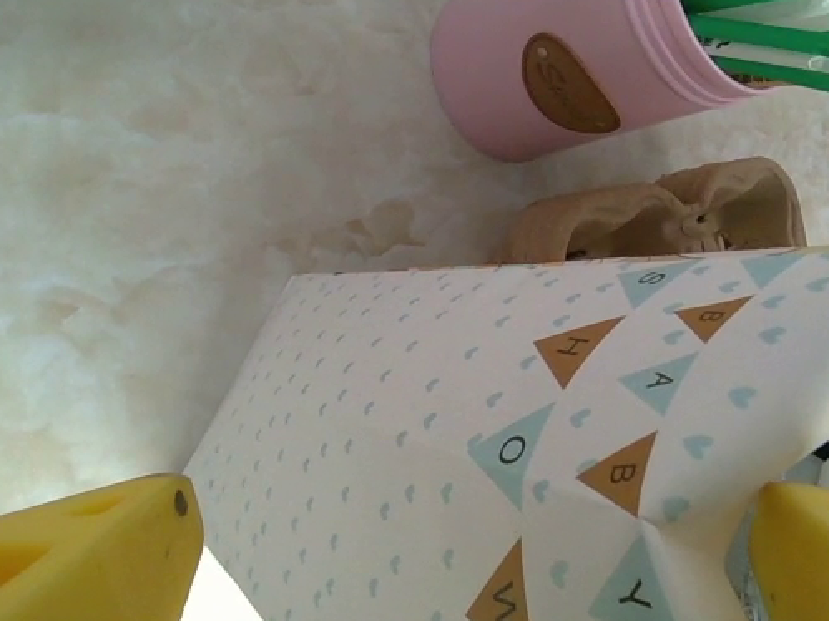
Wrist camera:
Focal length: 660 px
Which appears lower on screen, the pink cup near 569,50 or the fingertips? the fingertips
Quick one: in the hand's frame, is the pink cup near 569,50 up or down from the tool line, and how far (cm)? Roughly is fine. 4 centimeters up
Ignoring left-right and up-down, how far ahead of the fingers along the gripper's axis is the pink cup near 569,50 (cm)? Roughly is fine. 22 centimeters
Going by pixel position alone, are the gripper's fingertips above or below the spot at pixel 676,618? above
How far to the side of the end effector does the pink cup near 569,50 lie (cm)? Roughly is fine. 4 centimeters right
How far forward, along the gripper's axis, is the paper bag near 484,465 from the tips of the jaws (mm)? 32 millimeters
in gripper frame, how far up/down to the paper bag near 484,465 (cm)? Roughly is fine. 2 centimeters down
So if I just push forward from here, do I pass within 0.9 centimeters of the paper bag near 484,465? nope
